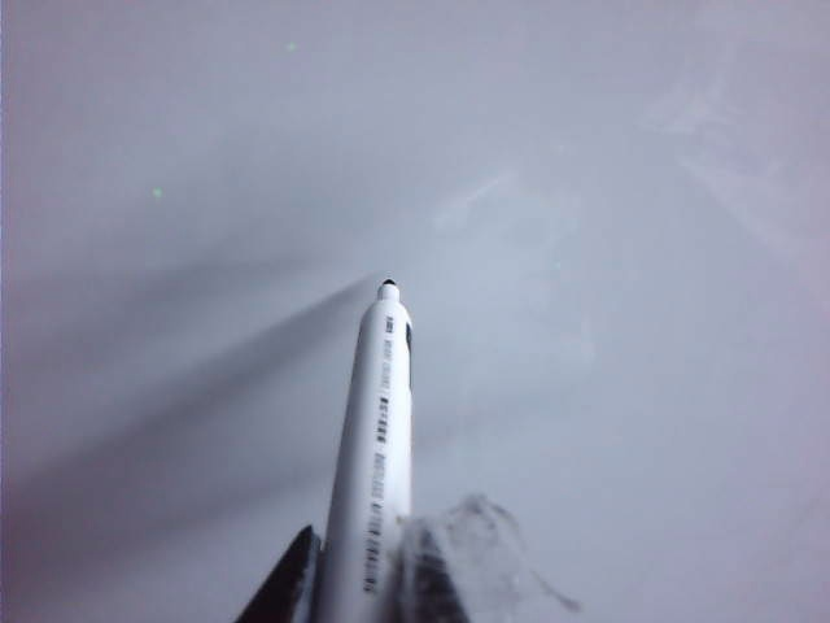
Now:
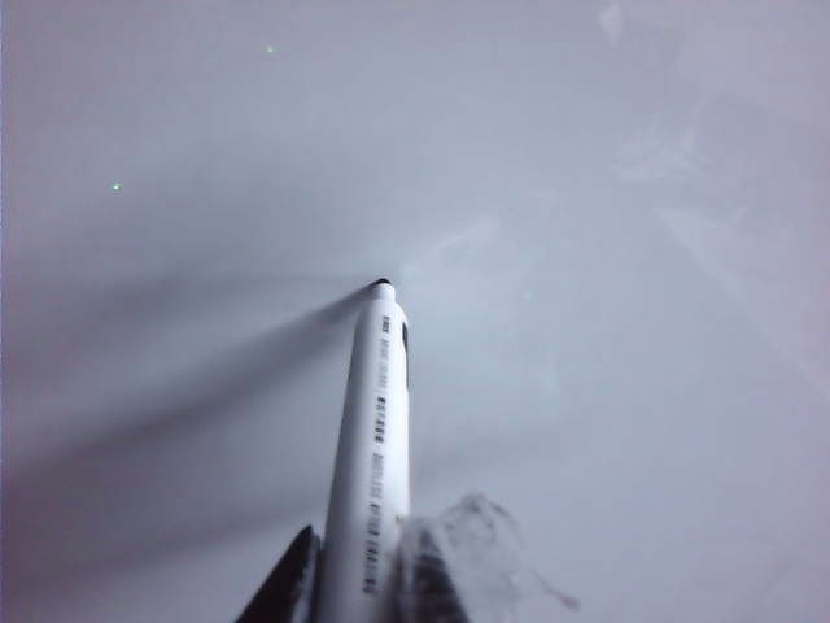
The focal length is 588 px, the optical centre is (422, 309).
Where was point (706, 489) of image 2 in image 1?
[745, 447]
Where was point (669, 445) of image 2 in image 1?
[708, 409]
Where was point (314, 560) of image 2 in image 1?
on the gripper
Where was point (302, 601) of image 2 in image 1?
on the gripper
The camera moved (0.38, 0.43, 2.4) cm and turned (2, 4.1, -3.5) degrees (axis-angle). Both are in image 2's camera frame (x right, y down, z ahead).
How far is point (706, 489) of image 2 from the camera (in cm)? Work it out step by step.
Same point in image 1: (745, 447)
Lens distortion: small
Corrected for the turn = (745, 447) rotated by (-2, -4.1, 3.5) degrees = (686, 481)
Disparity in x = 686 - 706 = -20 px
Pixels from centre = 686 - 422 = 264 px
Depth = (focal length · move right - pixels from centre · move ahead) / disparity = (588 · 0.38 - 264 · 2.4) / (-20) = (223.44 - 633.6) / (-20) = -410.16 / (-20) = 20.5 cm
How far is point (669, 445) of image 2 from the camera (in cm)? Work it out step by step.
Same point in image 1: (708, 409)
Lens distortion: small
Corrected for the turn = (708, 409) rotated by (-2, -4.1, 3.5) degrees = (652, 442)
Disparity in x = 652 - 669 = -17 px
Pixels from centre = 652 - 422 = 230 px
Depth = (focal length · move right - pixels from centre · move ahead) / disparity = (588 · 0.38 - 230 · 2.4) / (-17) = (223.44 - 552) / (-17) = -328.56 / (-17) = 19.3 cm
